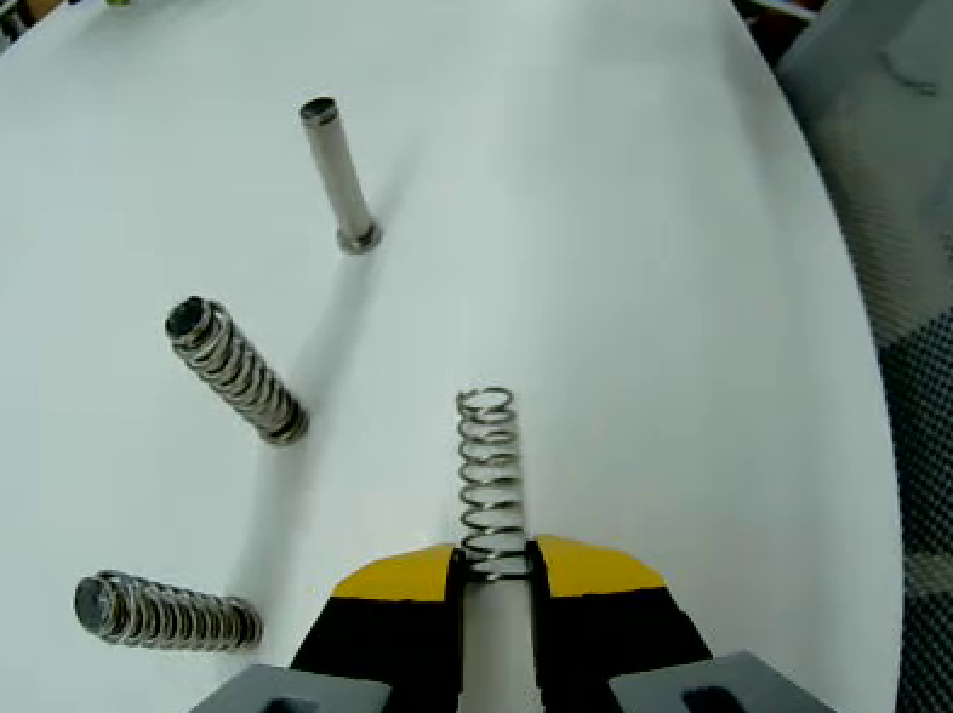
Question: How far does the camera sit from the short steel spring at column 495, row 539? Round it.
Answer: 12 cm, roughly.

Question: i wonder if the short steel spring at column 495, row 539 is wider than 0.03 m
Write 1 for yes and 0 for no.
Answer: 0

